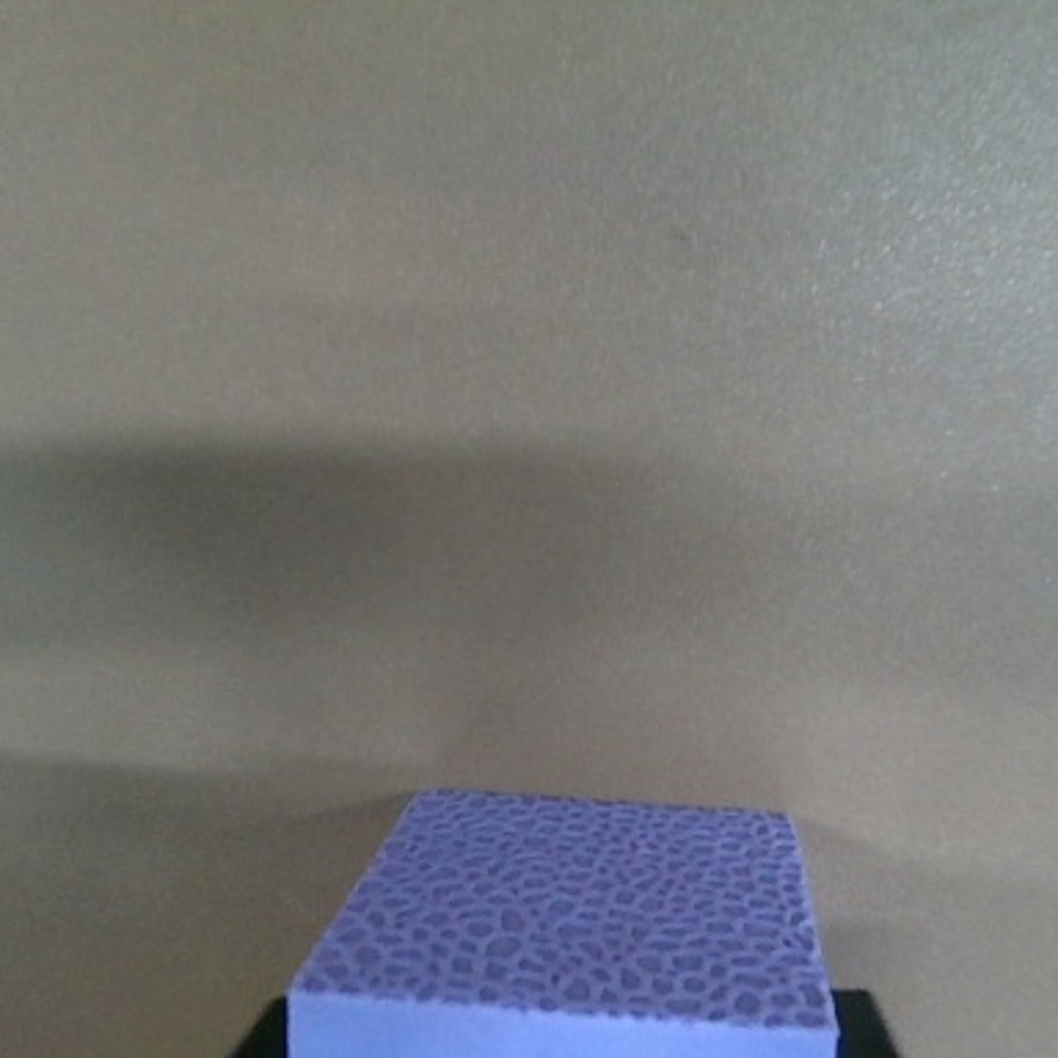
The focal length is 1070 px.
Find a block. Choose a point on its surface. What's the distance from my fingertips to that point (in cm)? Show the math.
Where the fingertips would meet: pixel (573, 1029), depth ≈ 16.4 cm
Block: pixel (566, 1034), depth ≈ 11.6 cm
Forward = object depth - fingertip depth = 11.6 - 16.4 = -4.8 cm
Right of the fingertips ≈ 0.2 cm
Down from the fingertips ≈ -1.7 cm
Total distance = √(forward² + right² + down²) = √((-4.8)² + 0.2² + (-1.7)²) = 5.1 cm
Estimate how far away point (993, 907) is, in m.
0.170
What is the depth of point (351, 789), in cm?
16.8
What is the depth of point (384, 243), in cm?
14.8
